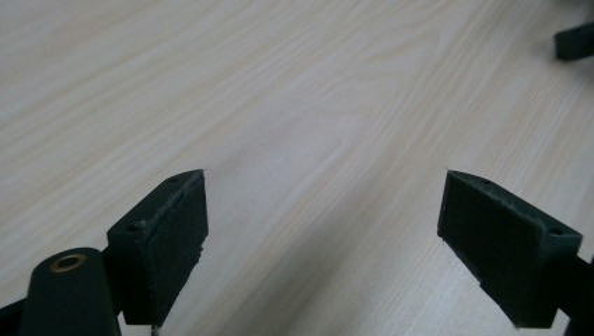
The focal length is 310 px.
Q: Estimate the distance between the camera and the surface at [555, 193].
A: 18.1 centimeters
Q: Which lies at a shorter distance from the camera: the surface at [324, 216] or the surface at [420, 48]?
A: the surface at [324, 216]
Q: I'd like to know which is nearer the camera: the surface at [376, 312] or the surface at [126, 147].
A: the surface at [376, 312]
Q: Estimate the camera's range to the surface at [45, 199].
A: 15.3 centimeters
